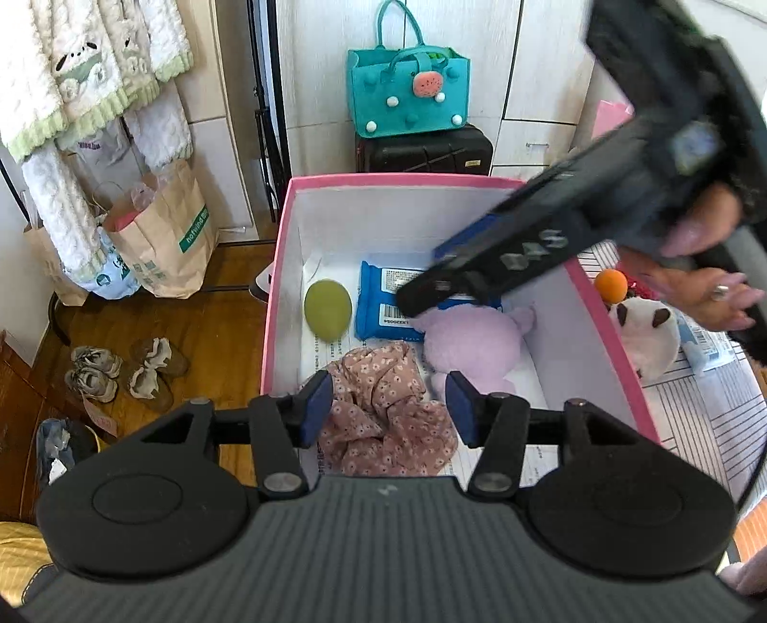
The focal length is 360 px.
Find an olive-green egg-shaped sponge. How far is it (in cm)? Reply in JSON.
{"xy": [328, 309], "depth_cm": 28.4}
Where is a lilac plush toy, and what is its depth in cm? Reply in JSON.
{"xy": [472, 340], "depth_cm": 26.1}
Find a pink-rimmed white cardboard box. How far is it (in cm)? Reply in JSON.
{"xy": [604, 330], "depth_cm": 19.8}
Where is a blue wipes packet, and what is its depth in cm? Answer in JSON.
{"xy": [383, 307], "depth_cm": 30.7}
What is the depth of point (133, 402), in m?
0.875
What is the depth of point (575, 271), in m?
0.229
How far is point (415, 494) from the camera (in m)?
0.056
